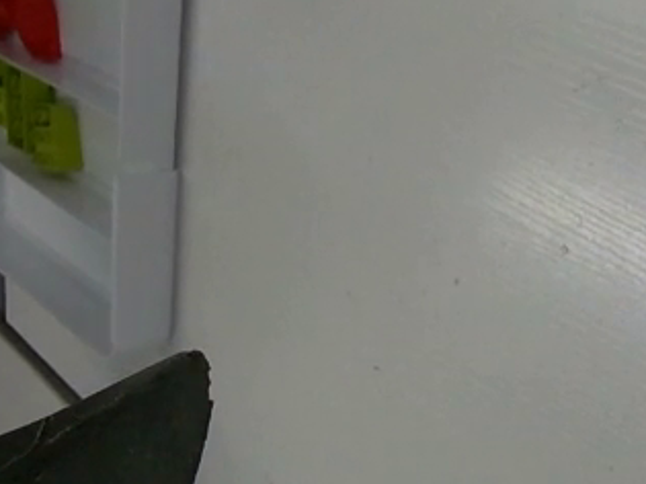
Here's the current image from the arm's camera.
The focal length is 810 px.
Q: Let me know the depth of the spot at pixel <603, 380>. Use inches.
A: 12.6 inches
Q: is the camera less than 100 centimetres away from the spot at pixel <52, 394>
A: Yes
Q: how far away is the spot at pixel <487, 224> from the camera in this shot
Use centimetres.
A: 35.6 centimetres
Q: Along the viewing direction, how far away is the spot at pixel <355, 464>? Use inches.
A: 17.9 inches
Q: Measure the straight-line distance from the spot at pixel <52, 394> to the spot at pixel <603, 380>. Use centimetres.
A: 55.6 centimetres
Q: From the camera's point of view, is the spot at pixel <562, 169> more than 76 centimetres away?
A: No
